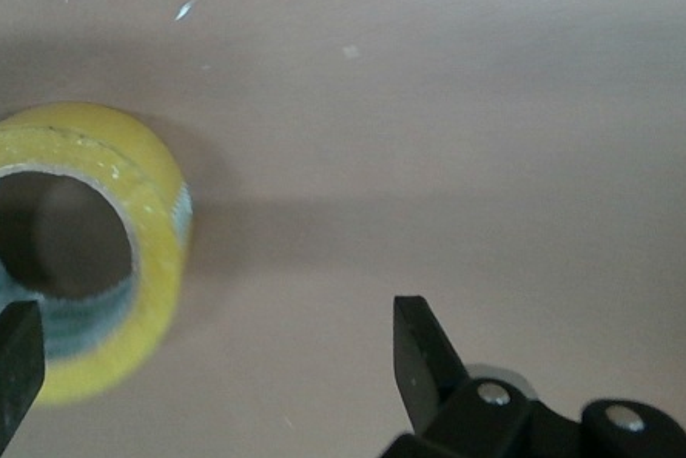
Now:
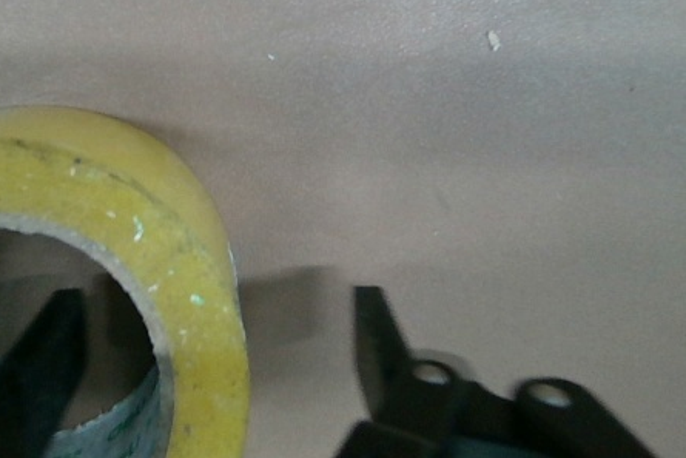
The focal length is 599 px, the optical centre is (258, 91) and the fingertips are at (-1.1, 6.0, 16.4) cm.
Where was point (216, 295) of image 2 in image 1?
[158, 206]
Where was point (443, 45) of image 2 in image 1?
[317, 55]
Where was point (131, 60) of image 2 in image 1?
[119, 72]
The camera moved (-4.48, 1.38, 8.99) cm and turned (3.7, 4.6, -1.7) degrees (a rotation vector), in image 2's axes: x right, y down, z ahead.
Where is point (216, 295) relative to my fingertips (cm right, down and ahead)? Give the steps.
In image 1: (158, 206)
Lens distortion: small
With the camera's turn undone = (158, 206) rotated by (-3.7, -4.6, 1.7) degrees = (102, 245)
Disparity in x = 102 − 216 = -114 px
Pixels from centre = 102 − 258 = -156 px
Depth = (focal length × move right − pixels from centre × move ahead) / disparity = (599 × (-4.48) − (-156) × 8.99) / (-114) = (-2683.52 − (-1402.44)) / (-114) = -1281.08 / (-114) = 11.2 cm
Right of the camera = (x − centre x) × depth / focal length = (216 − 258) × 11.2 / 599 = -0.8 cm
Down from the camera = (y − centre y) × depth / focal length = (295 − 91) × 11.2 / 599 = 3.8 cm
Offset = (right, down, depth) − fingertips = (-0.8, 3.8, 11.2) − (-1.1, 6.0, 16.4) = (0.3, -2.2, -5.2) cm
Would the fingertips close on that exact spot? no
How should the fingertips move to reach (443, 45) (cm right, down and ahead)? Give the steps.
In image 1: (317, 55)
Lens distortion: small
With the camera's turn undone = (317, 55) rotated by (-3.7, -4.6, 1.7) degrees = (269, 95)
Disparity in x = 269 − 443 = -174 px
Pixels from centre = 269 − 258 = 11 px
Depth = (focal length × move right − pixels from centre × move ahead) / disparity = (599 × (-4.48) − 11 × 8.99) / (-174) = (-2683.52 − 98.89) / (-174) = -2782.41 / (-174) = 16.0 cm
Right of the camera = (x − centre x) × depth / focal length = (443 − 258) × 16.0 / 599 = 4.9 cm
Down from the camera = (y − centre y) × depth / focal length = (45 − 91) × 16.0 / 599 = -1.2 cm
Offset = (right, down, depth) − fingertips = (4.9, -1.2, 16.0) − (-1.1, 6.0, 16.4) = (6.0, -7.2, -0.4) cm
Would the fingertips close on that exact spot? no
